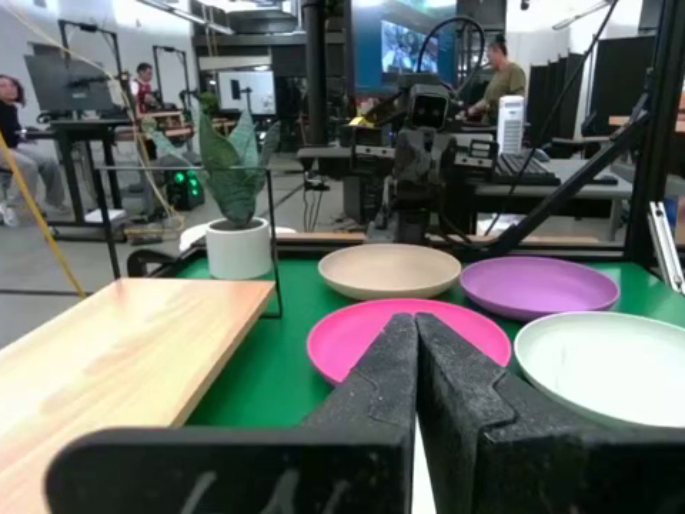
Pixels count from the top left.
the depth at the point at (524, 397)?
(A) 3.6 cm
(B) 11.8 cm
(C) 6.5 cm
C
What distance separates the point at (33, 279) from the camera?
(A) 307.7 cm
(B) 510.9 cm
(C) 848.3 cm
A
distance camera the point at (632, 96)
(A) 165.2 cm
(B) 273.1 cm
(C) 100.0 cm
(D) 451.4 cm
B
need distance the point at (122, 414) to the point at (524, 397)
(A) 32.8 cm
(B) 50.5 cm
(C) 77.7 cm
A
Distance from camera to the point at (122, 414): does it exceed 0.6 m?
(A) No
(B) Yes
A
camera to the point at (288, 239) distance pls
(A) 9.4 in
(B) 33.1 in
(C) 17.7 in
B
